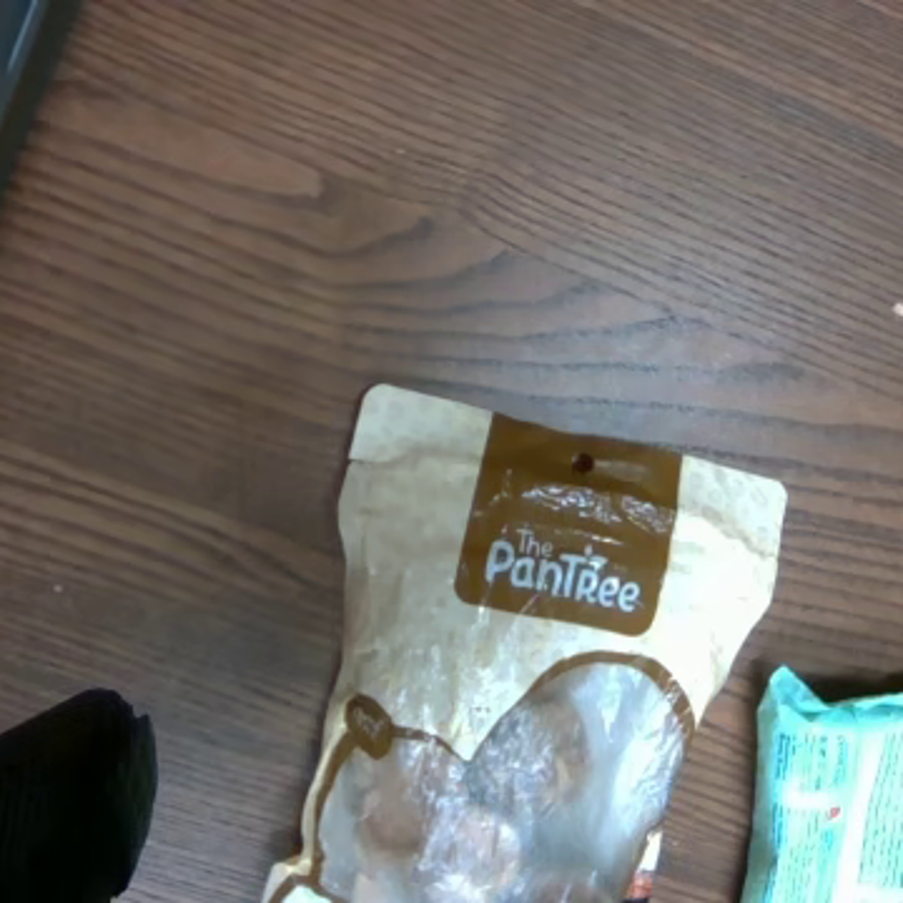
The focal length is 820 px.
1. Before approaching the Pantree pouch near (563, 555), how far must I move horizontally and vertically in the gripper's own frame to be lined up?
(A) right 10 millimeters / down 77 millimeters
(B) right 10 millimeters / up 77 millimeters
A
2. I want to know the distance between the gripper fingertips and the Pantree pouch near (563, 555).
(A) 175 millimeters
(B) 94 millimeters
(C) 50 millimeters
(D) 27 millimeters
A
